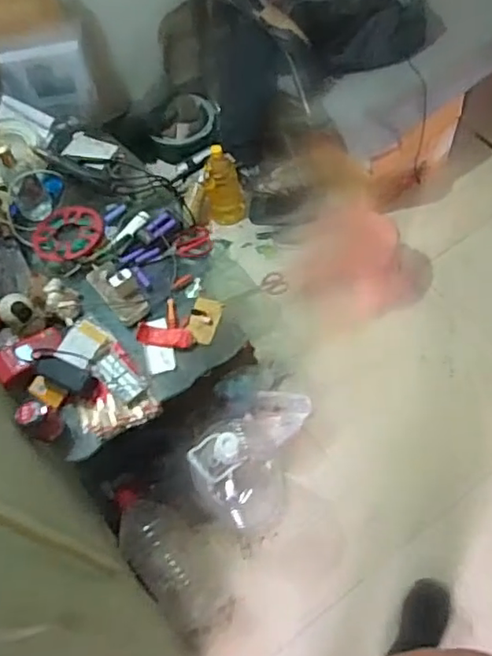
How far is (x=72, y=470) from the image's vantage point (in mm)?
1399

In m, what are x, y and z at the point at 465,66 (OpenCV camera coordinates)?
(0.660, -0.785, 1.726)

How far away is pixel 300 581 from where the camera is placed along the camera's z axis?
137.2cm

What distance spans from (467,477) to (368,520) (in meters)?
0.284

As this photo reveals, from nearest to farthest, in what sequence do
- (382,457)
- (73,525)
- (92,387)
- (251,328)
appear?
(92,387) → (73,525) → (382,457) → (251,328)

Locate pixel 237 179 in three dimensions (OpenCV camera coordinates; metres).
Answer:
(-0.028, -0.491, 1.908)

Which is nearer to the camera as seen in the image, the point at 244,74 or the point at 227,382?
the point at 227,382

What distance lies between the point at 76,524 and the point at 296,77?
1.339 metres

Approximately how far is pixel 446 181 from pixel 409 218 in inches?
11.14

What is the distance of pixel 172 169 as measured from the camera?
2.056 metres

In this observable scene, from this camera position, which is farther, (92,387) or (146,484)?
(146,484)

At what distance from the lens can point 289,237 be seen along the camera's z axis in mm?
2038

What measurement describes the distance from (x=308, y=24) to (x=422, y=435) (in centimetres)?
116.2

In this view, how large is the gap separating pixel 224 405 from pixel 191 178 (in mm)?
858

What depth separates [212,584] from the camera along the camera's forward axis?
1.381 meters

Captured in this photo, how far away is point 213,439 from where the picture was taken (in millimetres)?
1198

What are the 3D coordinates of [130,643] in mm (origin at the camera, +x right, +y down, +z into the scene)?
(-236, 644, 1144)

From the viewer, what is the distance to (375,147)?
169.2 centimetres

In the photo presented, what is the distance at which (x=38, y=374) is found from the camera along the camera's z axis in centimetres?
125.1

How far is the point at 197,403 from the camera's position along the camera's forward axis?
1.577 metres

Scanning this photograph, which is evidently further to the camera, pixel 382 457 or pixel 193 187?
pixel 193 187

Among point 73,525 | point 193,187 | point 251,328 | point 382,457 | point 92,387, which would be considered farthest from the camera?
point 193,187

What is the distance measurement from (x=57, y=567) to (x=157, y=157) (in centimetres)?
144.7
